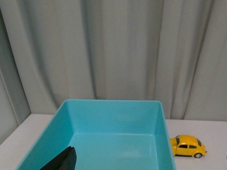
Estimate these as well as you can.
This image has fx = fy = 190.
If the gripper were to line up with the yellow beetle toy at x=187, y=145, would it shift left or right?
A) right
B) left
Answer:
A
By how much should the gripper move forward to bring its tips level with the yellow beetle toy at x=187, y=145?
A) 25.6 centimetres
B) 13.6 centimetres
Answer:
A
